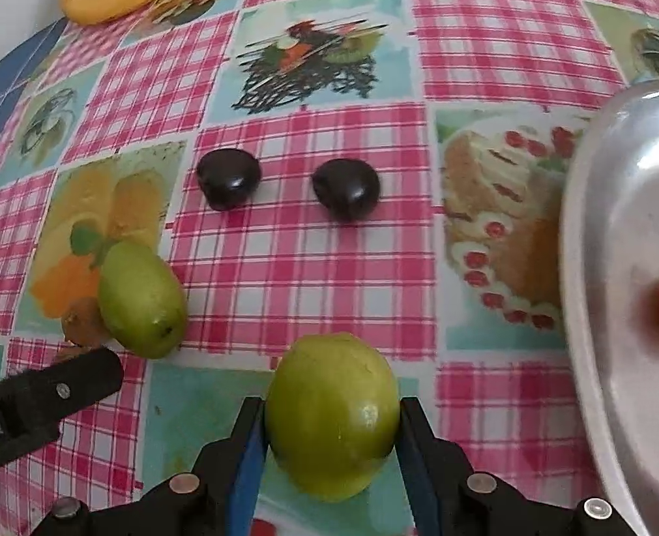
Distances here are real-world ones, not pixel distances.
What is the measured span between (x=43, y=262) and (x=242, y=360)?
157 mm

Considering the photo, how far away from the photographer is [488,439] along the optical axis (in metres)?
0.12

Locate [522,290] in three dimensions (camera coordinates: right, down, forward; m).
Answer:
(0.072, 0.007, 0.138)

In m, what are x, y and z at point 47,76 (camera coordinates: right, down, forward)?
(-0.295, -0.213, 0.312)

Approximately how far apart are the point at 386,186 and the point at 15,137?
1.165ft

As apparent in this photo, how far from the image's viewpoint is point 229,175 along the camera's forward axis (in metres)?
0.16

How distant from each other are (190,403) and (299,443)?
2.85 inches

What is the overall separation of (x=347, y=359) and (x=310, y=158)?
0.361ft

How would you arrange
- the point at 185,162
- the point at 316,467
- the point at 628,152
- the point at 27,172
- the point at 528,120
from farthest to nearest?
the point at 27,172 → the point at 185,162 → the point at 528,120 → the point at 628,152 → the point at 316,467

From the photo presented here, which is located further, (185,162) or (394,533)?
(185,162)

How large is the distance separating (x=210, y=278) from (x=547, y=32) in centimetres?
23.7

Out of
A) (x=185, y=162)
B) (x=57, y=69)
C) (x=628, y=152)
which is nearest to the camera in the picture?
(x=628, y=152)

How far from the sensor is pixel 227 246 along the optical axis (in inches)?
6.82

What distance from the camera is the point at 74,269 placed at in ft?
0.63

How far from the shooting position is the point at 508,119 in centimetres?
16.7

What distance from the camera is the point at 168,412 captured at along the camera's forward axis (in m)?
0.15

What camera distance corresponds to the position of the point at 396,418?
4.03 inches

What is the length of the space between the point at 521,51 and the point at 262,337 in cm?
20.4

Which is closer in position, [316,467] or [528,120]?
[316,467]

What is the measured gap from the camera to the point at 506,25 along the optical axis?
0.19 meters

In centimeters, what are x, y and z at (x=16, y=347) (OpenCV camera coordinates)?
(-19.0, 4.3, 18.4)

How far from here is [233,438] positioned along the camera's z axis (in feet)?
0.30

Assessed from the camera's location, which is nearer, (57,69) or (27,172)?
(27,172)
